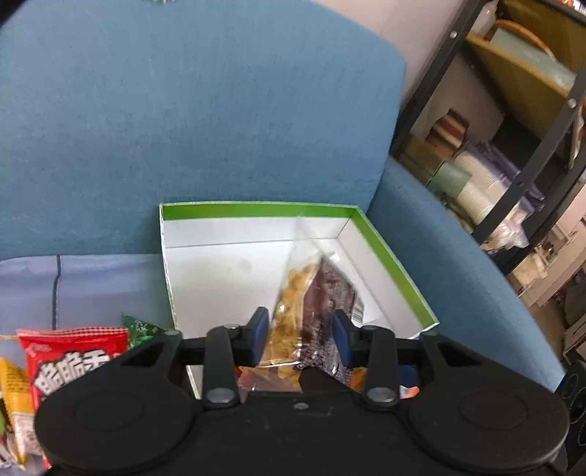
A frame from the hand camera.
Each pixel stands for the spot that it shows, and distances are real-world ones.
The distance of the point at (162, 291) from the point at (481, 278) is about 39.0 centimetres.
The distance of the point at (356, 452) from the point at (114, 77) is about 29.0 centimetres.
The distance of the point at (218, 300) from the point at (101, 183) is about 17.5 centimetres.
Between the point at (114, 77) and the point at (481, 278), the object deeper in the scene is the point at (481, 278).
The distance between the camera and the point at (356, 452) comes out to 4.3 centimetres.
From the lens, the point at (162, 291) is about 25.8 centimetres away.
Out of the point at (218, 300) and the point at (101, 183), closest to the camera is the point at (101, 183).
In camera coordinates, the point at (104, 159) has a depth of 19.7 centimetres.
